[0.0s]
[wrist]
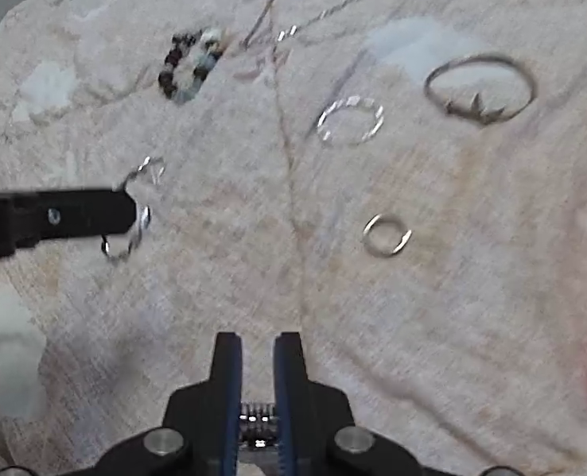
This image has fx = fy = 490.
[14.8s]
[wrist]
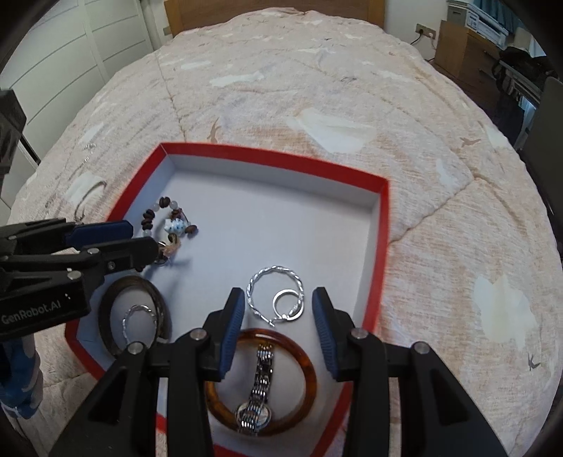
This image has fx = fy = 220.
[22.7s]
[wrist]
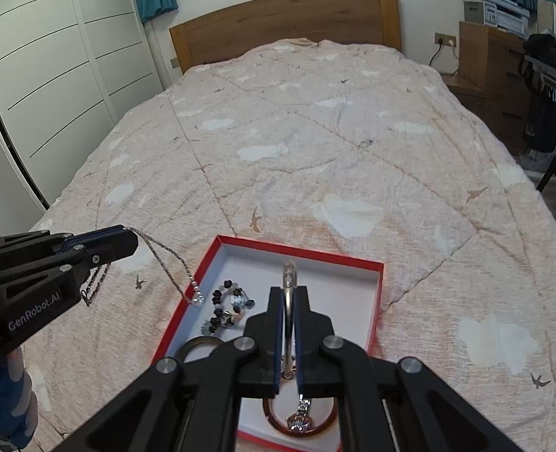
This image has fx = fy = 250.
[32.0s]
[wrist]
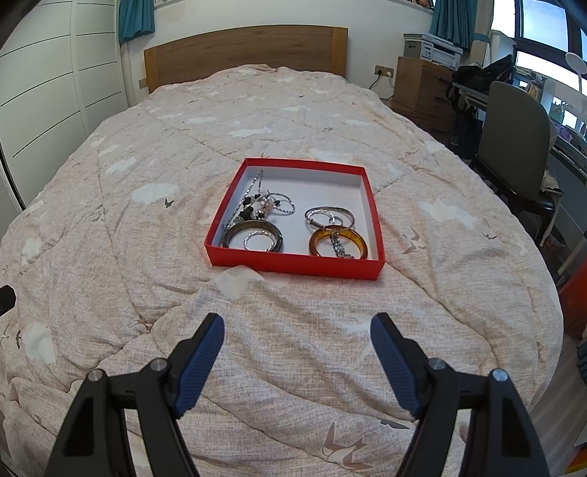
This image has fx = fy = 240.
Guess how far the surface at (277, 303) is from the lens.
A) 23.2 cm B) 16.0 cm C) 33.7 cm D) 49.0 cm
A) 23.2 cm
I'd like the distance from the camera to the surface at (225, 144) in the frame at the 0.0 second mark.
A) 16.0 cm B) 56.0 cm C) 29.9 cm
C) 29.9 cm
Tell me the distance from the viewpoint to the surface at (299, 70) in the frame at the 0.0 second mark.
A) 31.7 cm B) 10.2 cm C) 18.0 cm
A) 31.7 cm
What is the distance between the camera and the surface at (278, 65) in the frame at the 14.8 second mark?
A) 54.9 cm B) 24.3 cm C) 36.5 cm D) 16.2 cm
C) 36.5 cm
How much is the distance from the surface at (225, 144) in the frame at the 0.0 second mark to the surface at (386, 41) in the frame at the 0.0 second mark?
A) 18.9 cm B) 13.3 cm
B) 13.3 cm
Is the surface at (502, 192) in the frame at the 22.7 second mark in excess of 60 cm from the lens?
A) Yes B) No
B) No
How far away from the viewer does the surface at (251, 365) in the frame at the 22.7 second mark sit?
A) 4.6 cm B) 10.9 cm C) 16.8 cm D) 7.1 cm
D) 7.1 cm
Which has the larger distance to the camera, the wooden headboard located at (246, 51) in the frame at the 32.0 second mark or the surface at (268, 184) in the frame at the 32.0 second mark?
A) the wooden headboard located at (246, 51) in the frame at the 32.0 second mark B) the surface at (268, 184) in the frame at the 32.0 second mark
A) the wooden headboard located at (246, 51) in the frame at the 32.0 second mark
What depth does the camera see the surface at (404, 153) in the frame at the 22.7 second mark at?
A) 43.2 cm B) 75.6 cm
A) 43.2 cm
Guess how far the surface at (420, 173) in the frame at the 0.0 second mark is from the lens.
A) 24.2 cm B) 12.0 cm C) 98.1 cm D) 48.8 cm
A) 24.2 cm
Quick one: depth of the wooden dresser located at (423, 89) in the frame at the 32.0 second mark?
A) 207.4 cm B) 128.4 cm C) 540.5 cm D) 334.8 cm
B) 128.4 cm
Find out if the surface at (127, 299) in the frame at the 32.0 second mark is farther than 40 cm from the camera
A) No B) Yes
A) No
